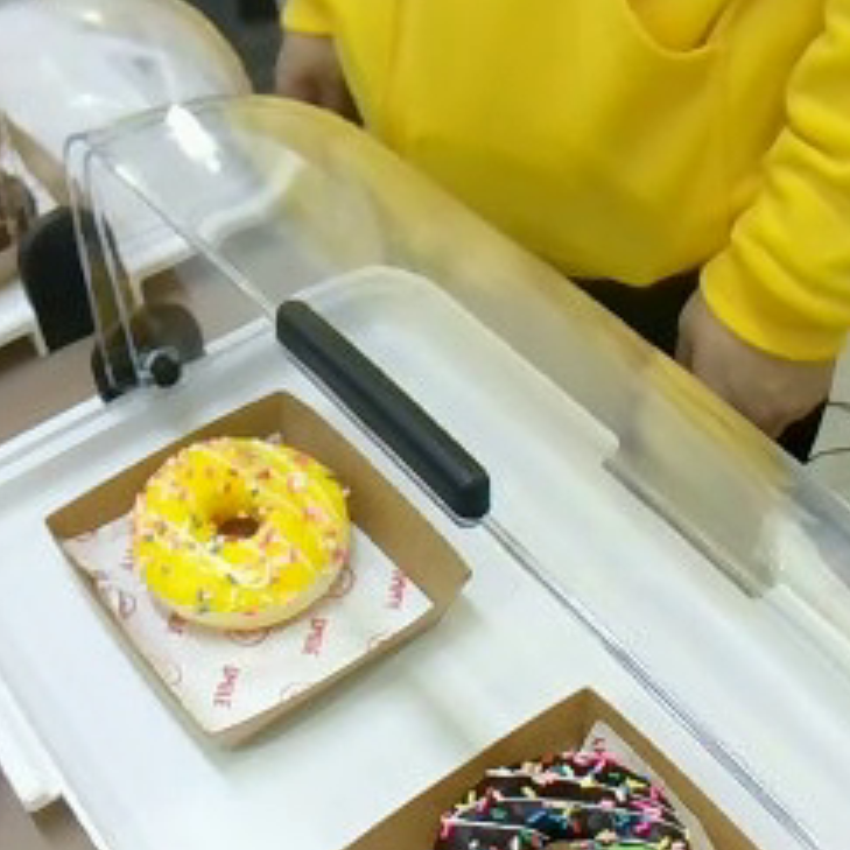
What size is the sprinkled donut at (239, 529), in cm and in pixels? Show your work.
Real span ≈ 9.1 cm
Edge pixels: (131, 535), (348, 535)
Span in pixels = 348 - 131 = 217 px
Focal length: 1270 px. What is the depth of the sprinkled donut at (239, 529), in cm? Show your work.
Distance = focal length * real span / span in pixels = 1270 * 9.1 / 217 = 53.3 cm
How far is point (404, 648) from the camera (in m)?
0.52
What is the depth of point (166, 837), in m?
0.47
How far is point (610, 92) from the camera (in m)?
0.56
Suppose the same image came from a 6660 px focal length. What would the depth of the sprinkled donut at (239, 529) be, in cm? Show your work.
Distance = focal length * real span / span in pixels = 6660 * 9.1 / 217 = 279.3 cm
